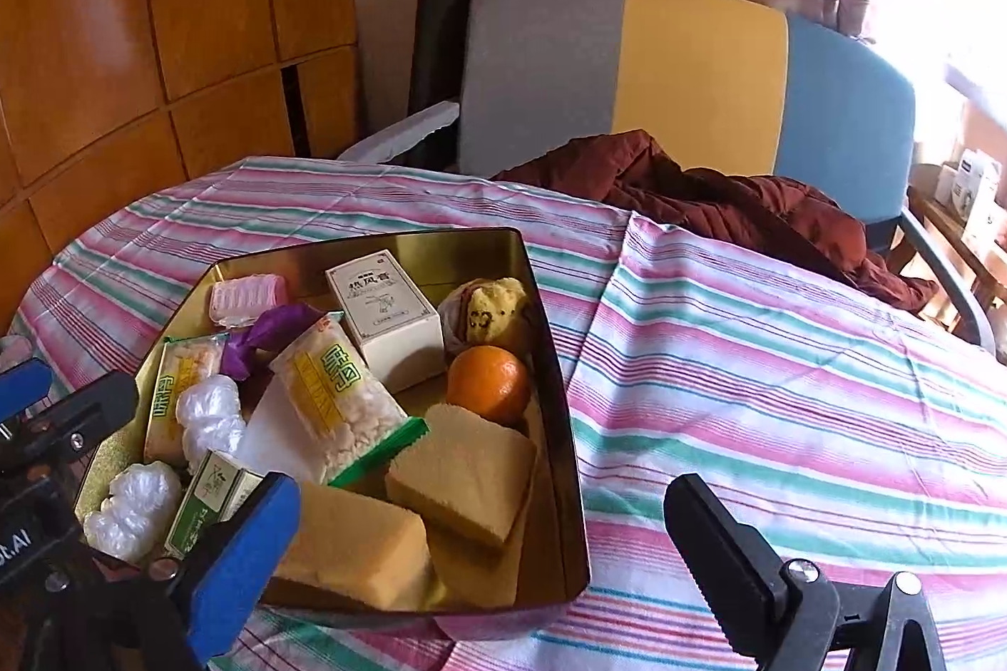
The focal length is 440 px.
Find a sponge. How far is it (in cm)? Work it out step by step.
Position in the image: (466, 473)
Edge pixels: (406, 448), (523, 498)
Size in pixels = √((523 − 406)² + (498 − 448)²) = 127 px
True size ≈ 6.0 cm
Depth = focal length × true size ÷ size in pixels = 440 × 6.0 ÷ 127 = 20.8 cm
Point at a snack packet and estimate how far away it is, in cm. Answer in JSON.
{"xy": [192, 358], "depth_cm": 26.2}
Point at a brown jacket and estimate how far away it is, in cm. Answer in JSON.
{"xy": [774, 216], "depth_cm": 46.8}
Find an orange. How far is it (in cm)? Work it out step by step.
Position in the image: (489, 381)
Edge pixels: (451, 365), (529, 398)
Size in pixels = √((529 − 451)² + (398 − 365)²) = 85 px
True size ≈ 4.7 cm
Depth = focal length × true size ÷ size in pixels = 440 × 4.7 ÷ 85 = 24.3 cm
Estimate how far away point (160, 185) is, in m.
0.749
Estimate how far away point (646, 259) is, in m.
0.416
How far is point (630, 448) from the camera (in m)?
0.252
